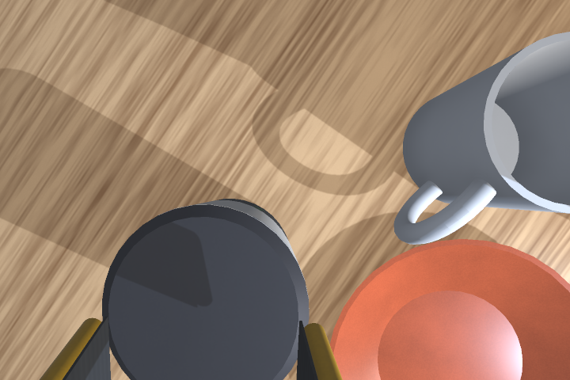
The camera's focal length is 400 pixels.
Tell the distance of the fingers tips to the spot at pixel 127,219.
About 15.6 cm
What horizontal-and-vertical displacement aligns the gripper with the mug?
Right: 17.0 cm and up: 5.2 cm
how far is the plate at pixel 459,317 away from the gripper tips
About 18.8 cm
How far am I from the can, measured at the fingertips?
About 2.9 cm
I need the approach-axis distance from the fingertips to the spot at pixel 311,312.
About 12.6 cm
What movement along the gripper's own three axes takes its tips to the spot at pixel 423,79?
Right: 11.8 cm, up: 8.5 cm and forward: 15.0 cm
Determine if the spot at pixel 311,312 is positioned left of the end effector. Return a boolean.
False
